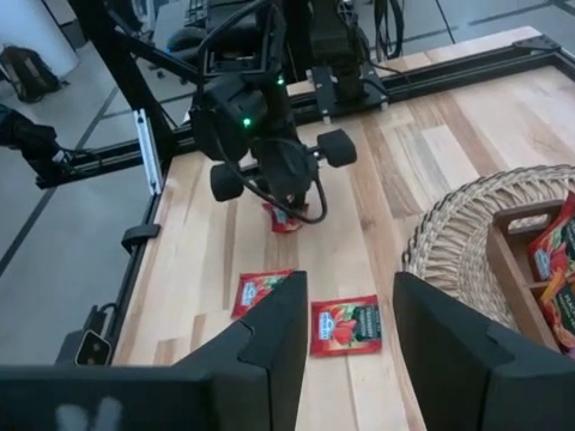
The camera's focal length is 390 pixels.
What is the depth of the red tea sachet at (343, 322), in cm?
44.0
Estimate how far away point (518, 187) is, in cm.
50.1
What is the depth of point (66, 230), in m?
2.146
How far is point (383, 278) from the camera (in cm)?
45.2
